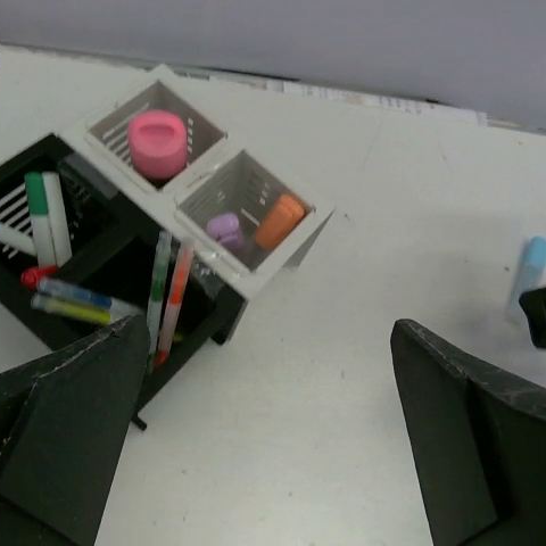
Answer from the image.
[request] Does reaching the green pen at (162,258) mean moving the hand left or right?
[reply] Left
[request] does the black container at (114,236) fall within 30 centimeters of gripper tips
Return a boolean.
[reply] True
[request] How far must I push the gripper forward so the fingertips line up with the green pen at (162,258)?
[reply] 11.5 centimeters
